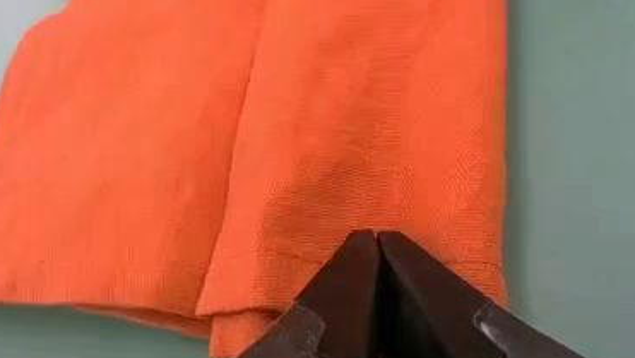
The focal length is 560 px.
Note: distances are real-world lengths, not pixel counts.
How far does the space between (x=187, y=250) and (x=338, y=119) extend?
4.5 cm

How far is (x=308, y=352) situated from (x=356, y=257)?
0.031 meters

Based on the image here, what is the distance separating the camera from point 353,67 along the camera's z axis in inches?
5.02

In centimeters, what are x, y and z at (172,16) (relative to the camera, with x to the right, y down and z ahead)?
(-4.3, -4.8, 16.2)

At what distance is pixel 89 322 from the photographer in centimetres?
13.7

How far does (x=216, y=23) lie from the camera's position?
0.155 meters

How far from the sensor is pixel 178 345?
125 millimetres

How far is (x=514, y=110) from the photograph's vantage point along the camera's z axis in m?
0.125

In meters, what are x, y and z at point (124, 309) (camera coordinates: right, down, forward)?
(-0.043, 0.029, 0.125)

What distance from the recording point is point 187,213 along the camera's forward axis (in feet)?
0.424

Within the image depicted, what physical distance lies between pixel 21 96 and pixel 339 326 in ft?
0.484

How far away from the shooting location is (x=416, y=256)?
9.3 centimetres

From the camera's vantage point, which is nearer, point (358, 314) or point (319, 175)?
point (358, 314)

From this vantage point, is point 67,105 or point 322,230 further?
point 67,105

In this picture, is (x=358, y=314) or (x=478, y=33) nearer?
(x=358, y=314)

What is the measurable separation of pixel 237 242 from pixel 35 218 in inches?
2.52

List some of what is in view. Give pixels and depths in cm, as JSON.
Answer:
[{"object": "cloth", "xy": [286, 107], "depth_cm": 12.5}]

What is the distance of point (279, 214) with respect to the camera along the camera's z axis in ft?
0.375
